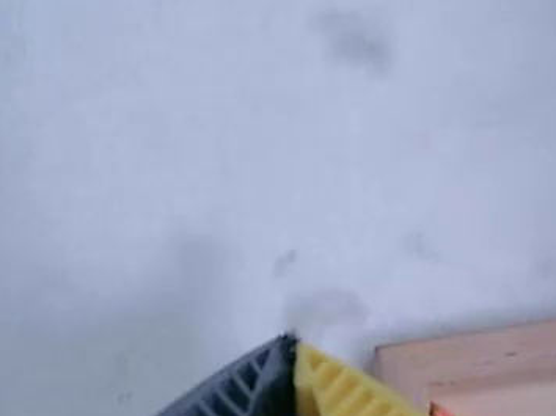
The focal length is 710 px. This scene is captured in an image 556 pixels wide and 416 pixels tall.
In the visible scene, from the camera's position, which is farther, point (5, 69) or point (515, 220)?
point (5, 69)

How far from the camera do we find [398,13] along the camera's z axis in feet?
0.564

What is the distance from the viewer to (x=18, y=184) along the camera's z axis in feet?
0.601

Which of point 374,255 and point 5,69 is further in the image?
point 5,69

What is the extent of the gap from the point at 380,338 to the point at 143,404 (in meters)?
0.058

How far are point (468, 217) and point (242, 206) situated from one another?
0.053m

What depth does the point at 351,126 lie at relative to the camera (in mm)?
170

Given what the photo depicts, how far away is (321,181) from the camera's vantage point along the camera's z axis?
0.554 ft

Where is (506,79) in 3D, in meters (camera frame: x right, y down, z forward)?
(0.054, -0.030, 0.164)

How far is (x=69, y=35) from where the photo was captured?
18.7cm

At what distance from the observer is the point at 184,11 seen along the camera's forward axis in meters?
0.182

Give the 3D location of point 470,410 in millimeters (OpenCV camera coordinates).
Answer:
(43, 45, 153)

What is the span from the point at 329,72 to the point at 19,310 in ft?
0.310

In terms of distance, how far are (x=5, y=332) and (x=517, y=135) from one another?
131 millimetres

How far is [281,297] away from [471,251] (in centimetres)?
4.5

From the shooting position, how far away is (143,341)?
170 mm

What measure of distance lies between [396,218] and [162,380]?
6.7cm

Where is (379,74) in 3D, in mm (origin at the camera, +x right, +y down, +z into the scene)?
(24, -32, 170)

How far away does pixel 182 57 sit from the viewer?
0.592 feet

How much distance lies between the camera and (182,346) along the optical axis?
16.8cm
